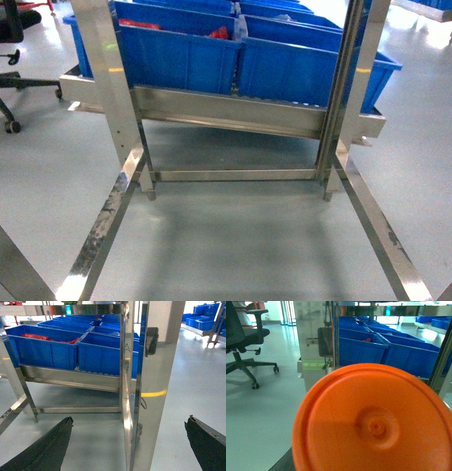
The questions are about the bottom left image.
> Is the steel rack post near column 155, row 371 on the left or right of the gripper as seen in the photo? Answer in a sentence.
Relative to my fingers, the steel rack post near column 155, row 371 is on my right.
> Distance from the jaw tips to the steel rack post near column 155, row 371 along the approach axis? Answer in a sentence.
The steel rack post near column 155, row 371 lies ahead of the gripper tips, along the gripper axis, by 0.091 m.
